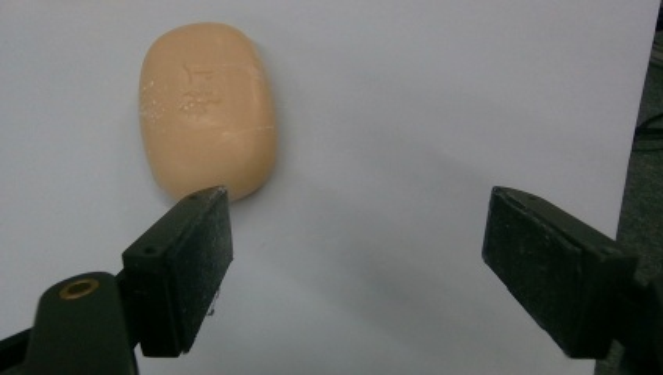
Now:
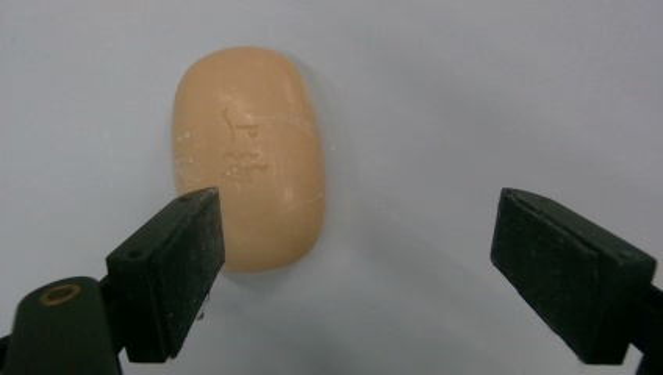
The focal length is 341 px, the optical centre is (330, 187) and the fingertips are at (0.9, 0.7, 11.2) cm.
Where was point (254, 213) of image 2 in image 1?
[208, 138]
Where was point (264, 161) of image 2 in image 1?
[217, 97]
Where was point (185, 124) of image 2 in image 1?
[150, 76]
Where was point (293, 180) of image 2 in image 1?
[244, 111]
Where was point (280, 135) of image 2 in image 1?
[232, 77]
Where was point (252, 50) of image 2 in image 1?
[209, 23]
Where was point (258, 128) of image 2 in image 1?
[213, 73]
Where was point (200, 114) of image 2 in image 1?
[163, 67]
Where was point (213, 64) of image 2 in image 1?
[175, 33]
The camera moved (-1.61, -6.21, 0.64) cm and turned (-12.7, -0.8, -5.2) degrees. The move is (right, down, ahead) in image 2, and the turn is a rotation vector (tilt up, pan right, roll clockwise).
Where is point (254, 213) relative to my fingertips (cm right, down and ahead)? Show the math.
Same point in image 1: (208, 138)
Lens distortion: small
Without the rotation = (208, 138) rotated by (12.7, 0.8, 5.2) degrees = (215, 46)
Shift in y = 46 - 213 = -167 px
Pixels from centre = 46 - 187 = -141 px
Depth = (focal length · move down - pixels from centre · move ahead) / shift = (341 · (-6.21) - (-141) · 0.64) / (-167) = (-2117.61 - (-90.24)) / (-167) = -2027.37 / (-167) = 12.1 cm
Right of the camera = (x - centre x) · depth / focal length = (254 - 330) · 12.1 / 341 = -2.7 cm
Down from the camera = (y - centre y) · depth / focal length = (213 - 187) · 12.1 / 341 = 0.9 cm
From the fingertips = (right, down, depth) - fingertips = (-2.7, 0.9, 12.1) - (0.9, 0.7, 11.2) = (-3.6, 0.2, 0.9) cm
Between the fingers? maybe
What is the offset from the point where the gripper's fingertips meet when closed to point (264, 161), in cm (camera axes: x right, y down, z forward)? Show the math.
Same point in image 1: (217, 97)
Lens distortion: small
Without the rotation = (217, 97) rotated by (12.7, 0.8, 5.2) degrees = (225, -1)
Shift in y = -1 - 161 = -162 px
Pixels from centre = -1 - 187 = -188 px
Depth = (focal length · move down - pixels from centre · move ahead) / shift = (341 · (-6.21) - (-188) · 0.64) / (-162) = (-2117.61 - (-120.32)) / (-162) = -1997.29 / (-162) = 12.3 cm
Right of the camera = (x - centre x) · depth / focal length = (264 - 330) · 12.3 / 341 = -2.4 cm
Down from the camera = (y - centre y) · depth / focal length = (161 - 187) · 12.3 / 341 = -0.9 cm
From the fingertips = (right, down, depth) - fingertips = (-2.4, -0.9, 12.3) - (0.9, 0.7, 11.2) = (-3.3, -1.6, 1.1) cm
Between the fingers? no
